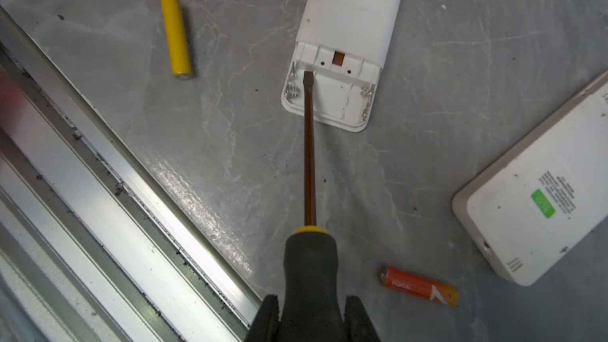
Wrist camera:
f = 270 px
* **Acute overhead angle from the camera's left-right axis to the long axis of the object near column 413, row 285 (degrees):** 15
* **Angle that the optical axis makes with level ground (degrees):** 86
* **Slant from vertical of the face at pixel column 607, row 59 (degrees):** 90
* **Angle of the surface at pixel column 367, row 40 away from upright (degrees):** 86
